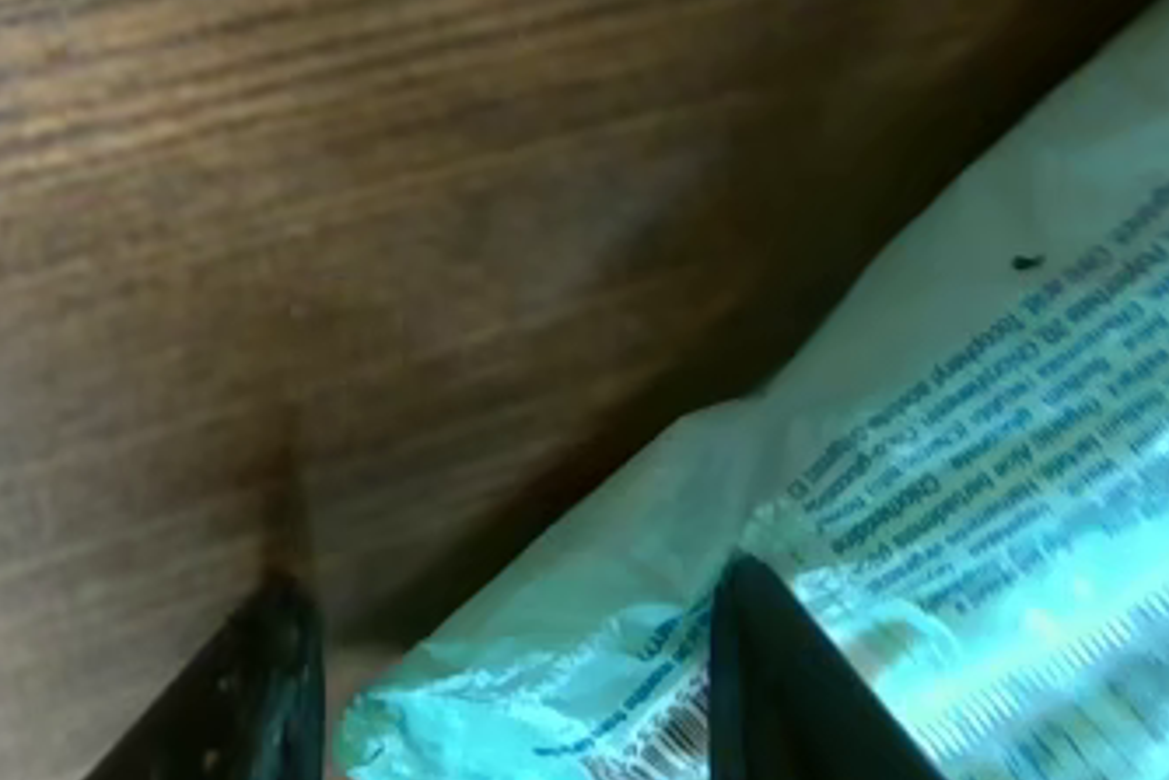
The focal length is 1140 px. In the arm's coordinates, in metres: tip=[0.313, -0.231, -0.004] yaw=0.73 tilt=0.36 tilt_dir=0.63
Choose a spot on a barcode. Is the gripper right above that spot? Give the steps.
Barcode: at (659, 760)
Where the gripper would land: (509, 636)
Offset right in the picture: about 0.011 m
Offset up in the picture: about -0.010 m
Picture right, in the arm's axes = (cos(yaw), sin(yaw)) = (cos(0.73), sin(0.73)) = (0.745, 0.667)
Picture up, in the arm's axes = (-sin(yaw), cos(yaw)) = (-0.667, 0.745)
Move = offset right * picture right + offset up * picture up = 0.011 * (0.745, 0.667) + (-0.010) * (-0.667, 0.745) = (0.015, 0.000) m
Target = tip + move = (0.313, -0.231) + (0.015, 0.000) = (0.328, -0.231) m
Length of the move = sqrt(0.015^2 + 0.000^2) = 0.015 m
Lined up (within 0.02 m)? 0.015 < 0.02, so yes
